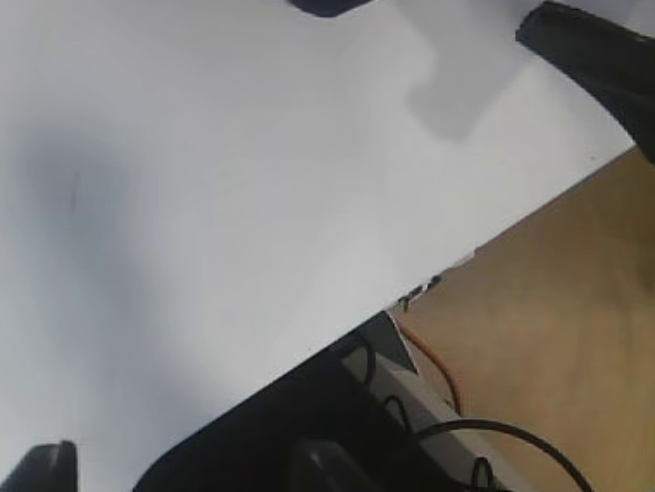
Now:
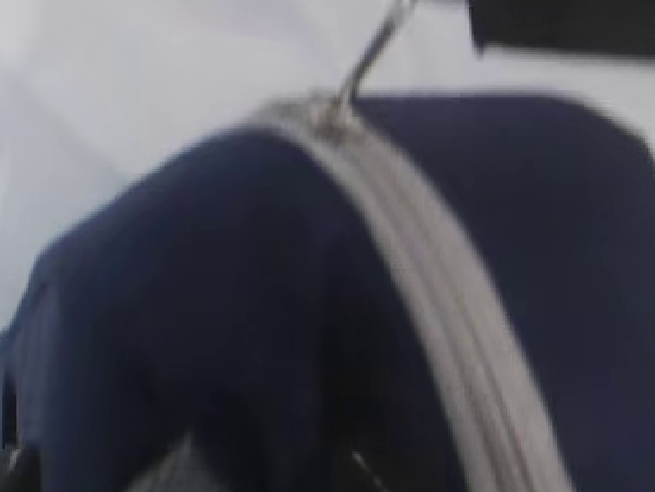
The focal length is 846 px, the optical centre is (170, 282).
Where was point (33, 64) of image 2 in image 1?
out of view
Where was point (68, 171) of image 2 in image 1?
out of view
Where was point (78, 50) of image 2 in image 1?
out of view
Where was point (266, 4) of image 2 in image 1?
out of view
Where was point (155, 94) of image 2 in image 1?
out of view
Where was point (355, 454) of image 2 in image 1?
on the gripper
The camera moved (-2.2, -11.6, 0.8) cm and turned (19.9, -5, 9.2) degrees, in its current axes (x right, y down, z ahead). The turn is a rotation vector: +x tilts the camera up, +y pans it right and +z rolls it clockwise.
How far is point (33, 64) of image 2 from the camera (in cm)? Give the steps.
Same point in image 1: out of view, so can't triangulate
Estimated depth ≈ 36.2 cm
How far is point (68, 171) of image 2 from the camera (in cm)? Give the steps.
Same point in image 1: out of view, so can't triangulate
Estimated depth ≈ 35.0 cm
